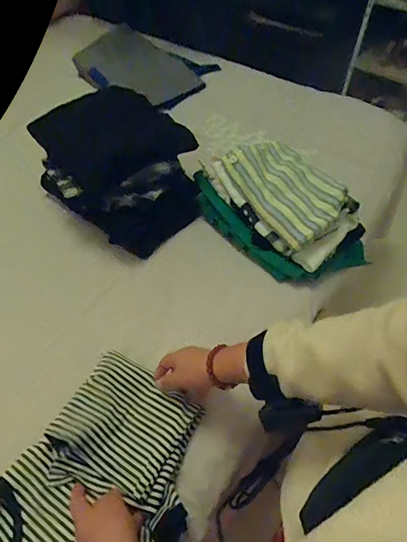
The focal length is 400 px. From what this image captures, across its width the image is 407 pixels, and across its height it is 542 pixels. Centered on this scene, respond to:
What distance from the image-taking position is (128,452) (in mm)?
526

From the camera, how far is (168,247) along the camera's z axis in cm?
76.6

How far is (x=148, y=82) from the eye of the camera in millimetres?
1205

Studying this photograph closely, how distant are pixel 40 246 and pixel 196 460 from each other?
0.455 metres

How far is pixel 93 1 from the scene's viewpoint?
124.8cm

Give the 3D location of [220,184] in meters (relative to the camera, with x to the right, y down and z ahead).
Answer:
(0.033, -0.164, 0.750)

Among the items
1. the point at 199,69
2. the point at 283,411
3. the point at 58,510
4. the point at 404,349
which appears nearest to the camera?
the point at 404,349

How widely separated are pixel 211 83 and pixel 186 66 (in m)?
0.091

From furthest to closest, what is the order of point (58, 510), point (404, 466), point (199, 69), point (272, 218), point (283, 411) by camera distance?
1. point (199, 69)
2. point (272, 218)
3. point (58, 510)
4. point (283, 411)
5. point (404, 466)

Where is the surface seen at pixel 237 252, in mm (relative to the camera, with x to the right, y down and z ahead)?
(63, -35, 735)

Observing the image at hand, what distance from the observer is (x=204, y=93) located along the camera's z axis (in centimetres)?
117.1

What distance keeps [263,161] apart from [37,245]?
1.446ft

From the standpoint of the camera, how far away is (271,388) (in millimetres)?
424

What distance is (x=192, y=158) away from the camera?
29.12 inches

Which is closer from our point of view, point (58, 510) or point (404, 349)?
point (404, 349)

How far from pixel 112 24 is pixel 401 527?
145.9 centimetres

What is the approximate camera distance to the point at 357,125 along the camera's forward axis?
1.154 meters

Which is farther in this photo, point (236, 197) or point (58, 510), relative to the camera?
point (236, 197)

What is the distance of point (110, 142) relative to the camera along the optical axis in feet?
2.361

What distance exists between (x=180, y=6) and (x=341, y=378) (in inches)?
47.13

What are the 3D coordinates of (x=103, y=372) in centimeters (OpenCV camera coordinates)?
(-14.6, 14.9, 57.8)

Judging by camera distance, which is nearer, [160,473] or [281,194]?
[160,473]

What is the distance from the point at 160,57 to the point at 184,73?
0.265ft
